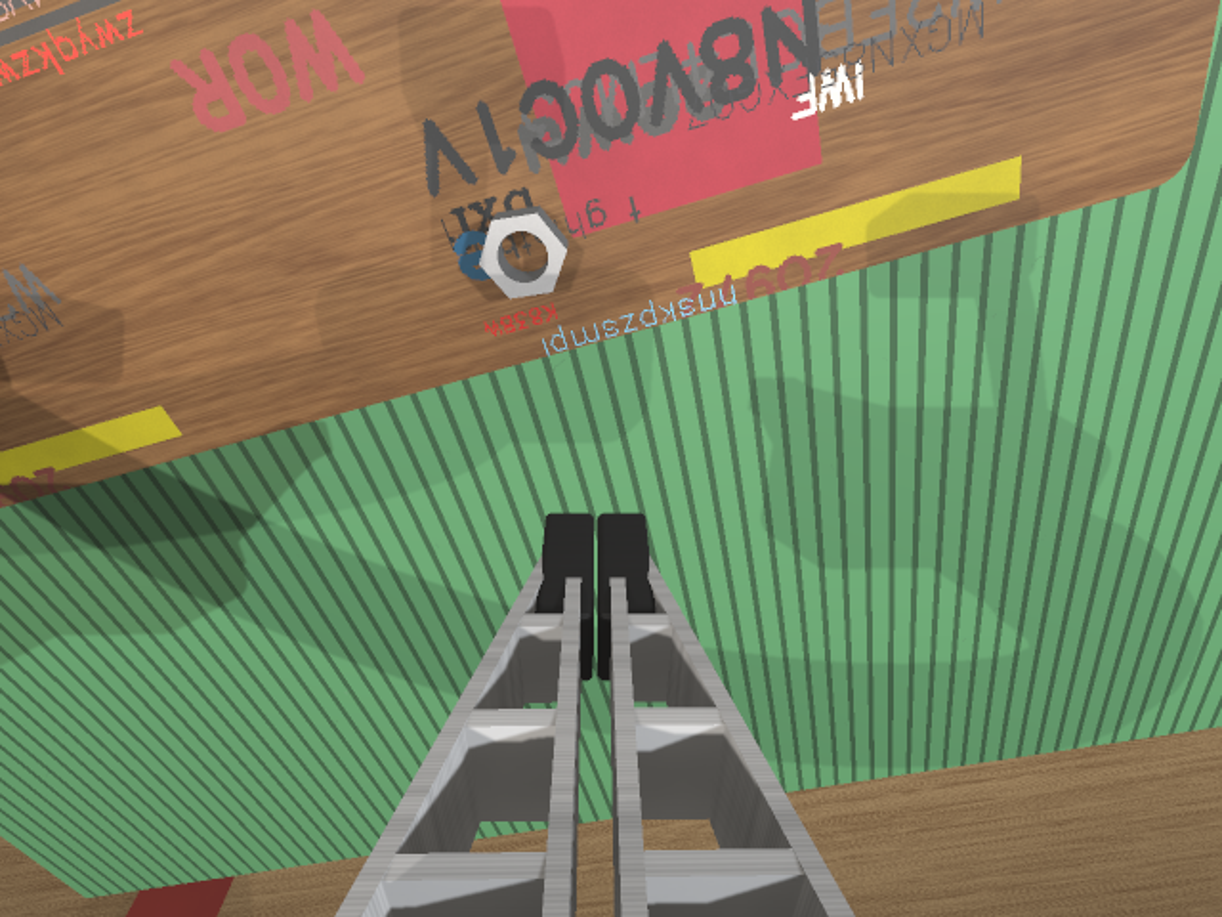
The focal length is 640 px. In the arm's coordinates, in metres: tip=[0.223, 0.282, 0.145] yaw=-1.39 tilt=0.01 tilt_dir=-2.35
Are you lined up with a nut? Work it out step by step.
Nut: at (506, 272)
Where the gripper would land: (594, 281)
Offset right in the picture ≈ -0.029 m
Offset up in the picture ≈ 0.006 m
Picture right, in the arm's axes = (cos(yaw), sin(yaw)) = (cos(-1.39), sin(-1.39)) = (0.180, -0.984)
Picture up, in the arm's axes = (-sin(yaw), cos(yaw)) = (0.984, 0.180)
Move = offset right × picture right + offset up × picture up = -0.029 × (0.180, -0.984) + 0.006 × (0.984, 0.180) = (0.001, 0.030) m
Goal = tip + move = (0.223, 0.282) + (0.001, 0.030) = (0.224, 0.312) m
Length of the move = √(0.001² + 0.030²) = 0.030 m
Lined up (within 0.02 m)? 0.030 ≥ 0.02, so no
